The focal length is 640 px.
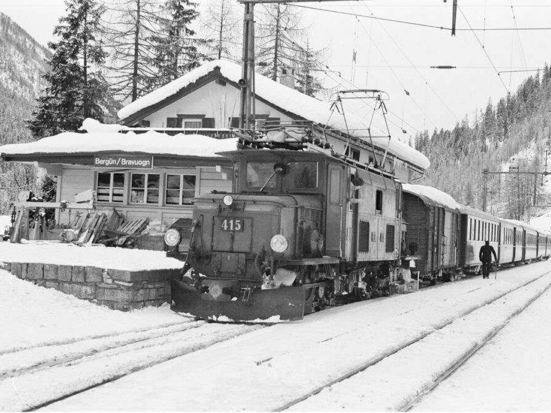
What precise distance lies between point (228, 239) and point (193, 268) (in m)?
0.77

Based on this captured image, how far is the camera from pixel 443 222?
804 inches

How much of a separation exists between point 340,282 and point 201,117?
49.8ft

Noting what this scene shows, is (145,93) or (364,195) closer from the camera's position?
(364,195)

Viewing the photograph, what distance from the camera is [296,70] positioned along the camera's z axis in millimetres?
35370

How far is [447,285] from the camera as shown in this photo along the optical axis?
20.3 m

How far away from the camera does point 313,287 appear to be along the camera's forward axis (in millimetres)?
10685

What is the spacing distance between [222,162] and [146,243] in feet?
10.5

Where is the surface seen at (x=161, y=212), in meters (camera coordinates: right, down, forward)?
(-3.64, 0.19, 20.36)

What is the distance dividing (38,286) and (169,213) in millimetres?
10424

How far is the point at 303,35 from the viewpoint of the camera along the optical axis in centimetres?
3396

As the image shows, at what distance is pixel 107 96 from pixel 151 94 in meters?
8.79

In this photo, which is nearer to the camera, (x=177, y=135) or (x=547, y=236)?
(x=177, y=135)

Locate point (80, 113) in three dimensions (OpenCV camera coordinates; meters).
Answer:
(-9.92, -4.75, 32.42)

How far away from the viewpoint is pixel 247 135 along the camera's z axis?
11.1 meters

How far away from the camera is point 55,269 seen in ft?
33.1

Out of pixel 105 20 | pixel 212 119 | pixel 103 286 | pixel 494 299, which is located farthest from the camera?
pixel 105 20

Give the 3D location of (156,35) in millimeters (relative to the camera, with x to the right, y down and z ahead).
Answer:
(-6559, -9387, 35001)

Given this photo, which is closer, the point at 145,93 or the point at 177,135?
the point at 177,135

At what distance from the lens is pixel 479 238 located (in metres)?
27.3

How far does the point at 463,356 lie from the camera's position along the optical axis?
7.53 m

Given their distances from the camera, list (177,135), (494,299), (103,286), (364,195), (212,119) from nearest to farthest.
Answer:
(103,286), (364,195), (494,299), (177,135), (212,119)

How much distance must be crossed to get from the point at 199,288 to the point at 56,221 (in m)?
11.8
